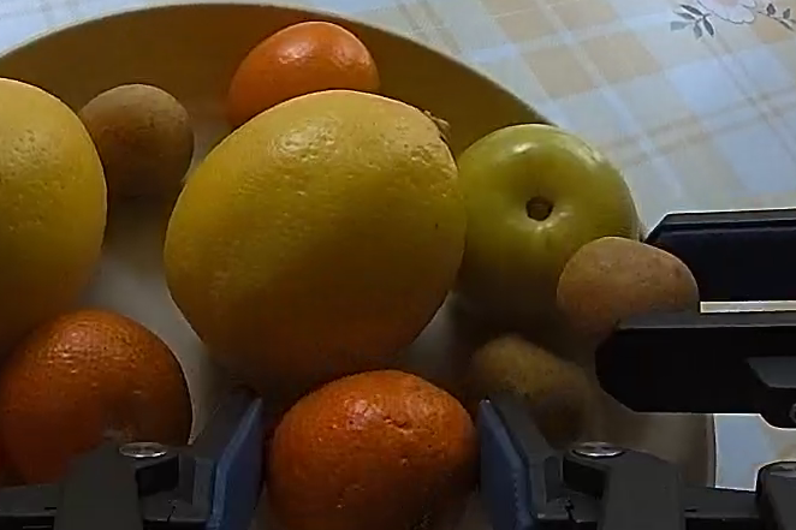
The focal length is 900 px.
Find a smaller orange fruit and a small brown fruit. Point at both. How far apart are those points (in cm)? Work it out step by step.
Smaller orange fruit: at (313, 54), depth ≈ 20.1 cm
Small brown fruit: at (613, 277), depth ≈ 16.4 cm
Difference in the image plane ≈ 7.5 cm
Depth difference = 20.1 - 16.4 = 3.7 cm
Straight-line distance = √(difference in the image plane² + depth difference²) = √(7.5² + 3.7²) = 8.4 cm
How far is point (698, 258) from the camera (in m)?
0.177
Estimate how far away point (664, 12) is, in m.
0.289
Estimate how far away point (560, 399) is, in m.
0.184
